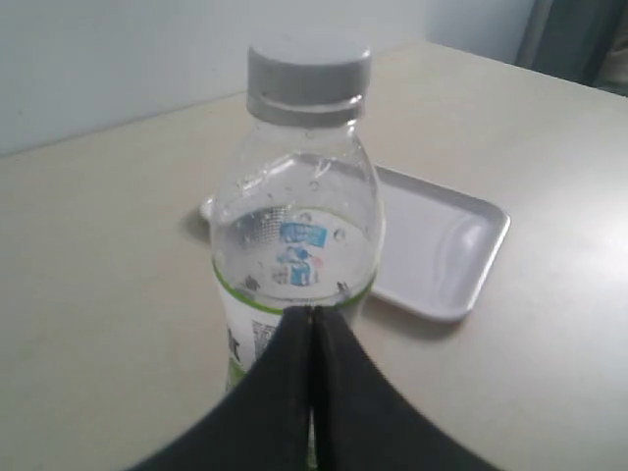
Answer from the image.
What distance separates the bottle cap at (309, 74) from the camera? No need to be exact. Tell me briefly.
I'd say 175 millimetres.
Which is the more faraway one, the white tray at (443, 255) or the spot at (265, 452)? Tell me briefly.
The white tray at (443, 255), by depth.
Say the depth of the spot at (340, 20). No need to be exact. Tell me briefly.
Looks like 809 millimetres.
Would you say the spot at (436, 300) sits under 600 millimetres away from the camera? Return a boolean.
true
Depth check: is the spot at (100, 369) in front of the spot at (450, 268) from the camera's point of view? Return a boolean.
true
